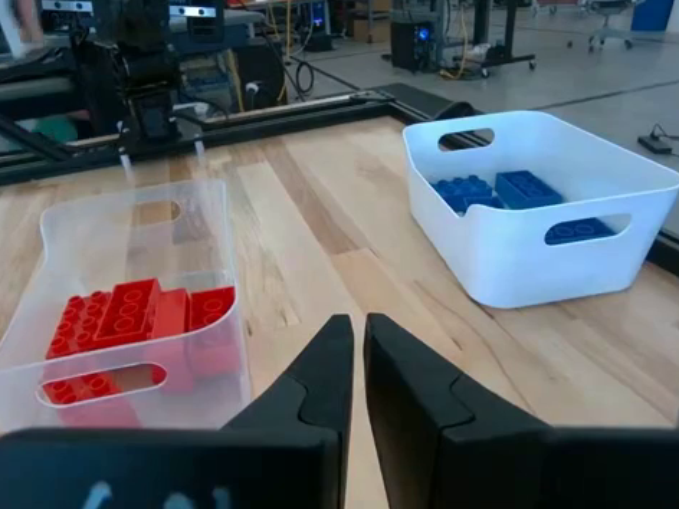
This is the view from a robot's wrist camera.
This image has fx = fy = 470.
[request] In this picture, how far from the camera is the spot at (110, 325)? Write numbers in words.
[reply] thirty centimetres
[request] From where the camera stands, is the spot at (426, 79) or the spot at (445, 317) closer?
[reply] the spot at (445, 317)
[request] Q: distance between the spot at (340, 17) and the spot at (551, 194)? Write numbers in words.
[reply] six hundred forty-six centimetres
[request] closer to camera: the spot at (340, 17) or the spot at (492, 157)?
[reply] the spot at (492, 157)
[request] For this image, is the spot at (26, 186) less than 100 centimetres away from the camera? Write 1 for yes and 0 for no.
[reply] 1
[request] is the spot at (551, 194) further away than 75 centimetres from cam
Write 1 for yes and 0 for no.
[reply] 0
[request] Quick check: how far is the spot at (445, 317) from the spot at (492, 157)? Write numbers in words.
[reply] twenty-one centimetres
